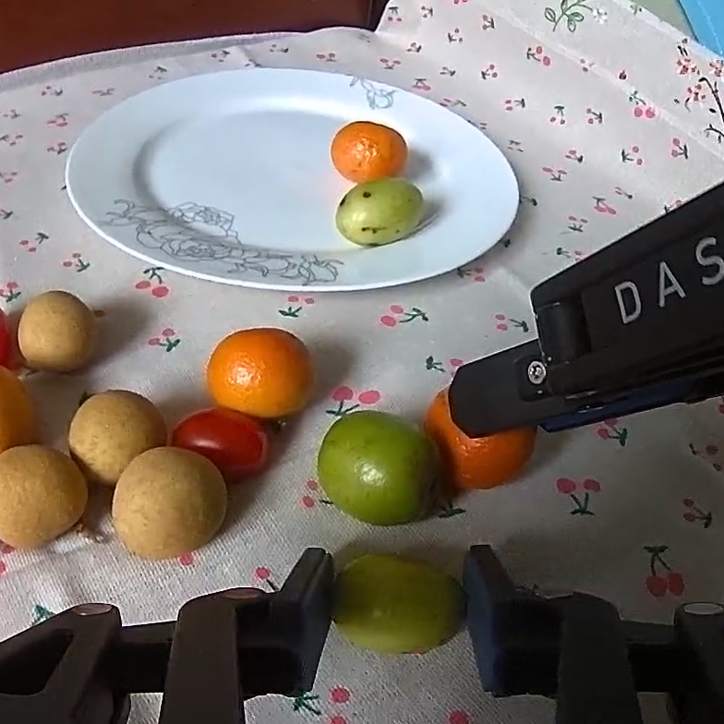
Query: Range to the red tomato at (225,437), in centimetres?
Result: 18.3 centimetres
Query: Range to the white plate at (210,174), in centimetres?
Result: 29.2 centimetres
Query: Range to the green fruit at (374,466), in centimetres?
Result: 17.2 centimetres
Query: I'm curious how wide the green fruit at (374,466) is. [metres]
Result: 0.031 metres
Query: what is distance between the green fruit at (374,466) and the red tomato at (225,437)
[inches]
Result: 1.7 inches
